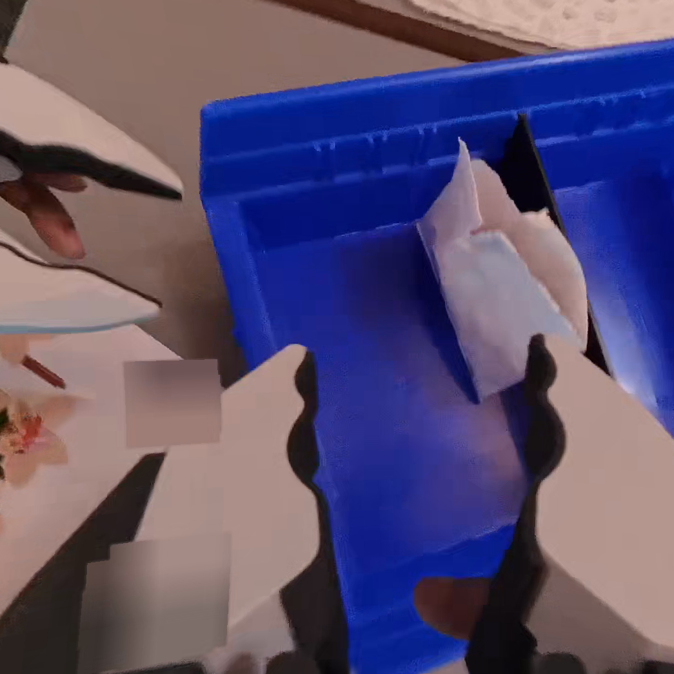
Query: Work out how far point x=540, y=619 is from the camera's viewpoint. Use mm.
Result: 64
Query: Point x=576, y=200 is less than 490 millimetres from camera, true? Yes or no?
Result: Yes.
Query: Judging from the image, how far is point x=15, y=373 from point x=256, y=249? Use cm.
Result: 13.1
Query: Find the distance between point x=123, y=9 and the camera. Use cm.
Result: 35.4
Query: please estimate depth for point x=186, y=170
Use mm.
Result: 324
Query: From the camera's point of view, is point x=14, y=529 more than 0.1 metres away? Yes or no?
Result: Yes.
